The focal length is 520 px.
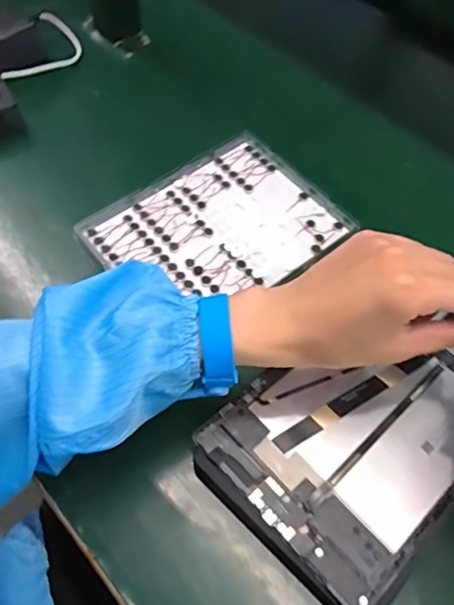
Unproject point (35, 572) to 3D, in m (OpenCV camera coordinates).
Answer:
(-0.182, 0.256, 0.497)

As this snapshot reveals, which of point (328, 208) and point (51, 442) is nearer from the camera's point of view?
point (51, 442)

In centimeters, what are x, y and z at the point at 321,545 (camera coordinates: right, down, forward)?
(5.9, 15.3, 33.3)

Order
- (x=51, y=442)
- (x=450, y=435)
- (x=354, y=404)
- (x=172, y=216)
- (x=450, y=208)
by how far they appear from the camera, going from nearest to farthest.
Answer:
(x=51, y=442) < (x=354, y=404) < (x=450, y=435) < (x=172, y=216) < (x=450, y=208)

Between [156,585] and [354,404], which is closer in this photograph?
[156,585]

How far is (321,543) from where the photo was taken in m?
0.33

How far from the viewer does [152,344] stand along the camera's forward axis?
1.001ft

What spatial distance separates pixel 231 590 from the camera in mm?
344

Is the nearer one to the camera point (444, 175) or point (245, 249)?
point (245, 249)

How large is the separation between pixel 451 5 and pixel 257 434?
60.9cm

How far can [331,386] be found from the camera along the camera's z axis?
0.39 m

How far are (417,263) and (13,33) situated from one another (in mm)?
544

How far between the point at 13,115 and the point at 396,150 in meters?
0.44

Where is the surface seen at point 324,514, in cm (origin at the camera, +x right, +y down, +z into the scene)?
(6.3, 13.7, 34.2)

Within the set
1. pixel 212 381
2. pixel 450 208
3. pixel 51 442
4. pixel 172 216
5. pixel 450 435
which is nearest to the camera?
pixel 51 442

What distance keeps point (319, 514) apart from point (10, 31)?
23.46 inches

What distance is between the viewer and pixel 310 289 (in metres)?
0.32

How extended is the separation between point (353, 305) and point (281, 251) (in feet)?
0.64

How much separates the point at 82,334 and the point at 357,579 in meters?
0.23

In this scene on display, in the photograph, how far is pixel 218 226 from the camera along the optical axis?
49.4 centimetres

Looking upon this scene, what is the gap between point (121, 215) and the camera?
496 mm

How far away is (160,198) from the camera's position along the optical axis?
1.671 feet

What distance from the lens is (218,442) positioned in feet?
1.20
